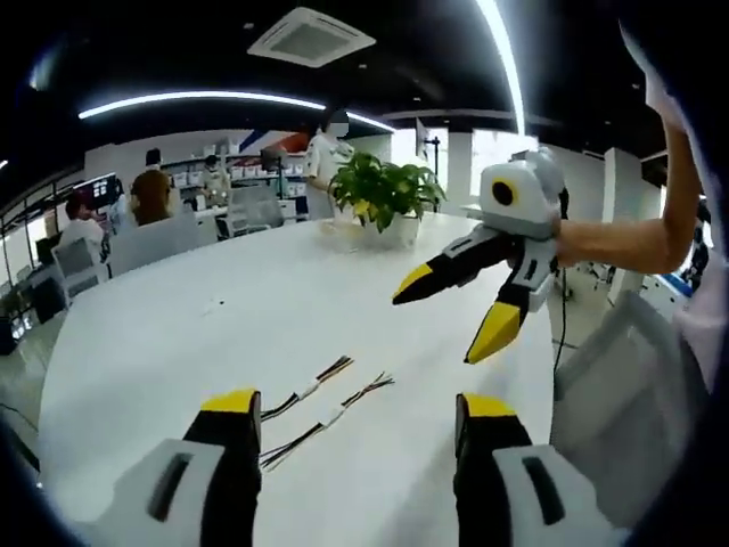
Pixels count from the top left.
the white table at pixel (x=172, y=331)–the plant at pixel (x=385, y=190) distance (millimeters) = 681
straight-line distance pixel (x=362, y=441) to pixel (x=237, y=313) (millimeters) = 328
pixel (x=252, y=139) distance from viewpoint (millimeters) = 4803
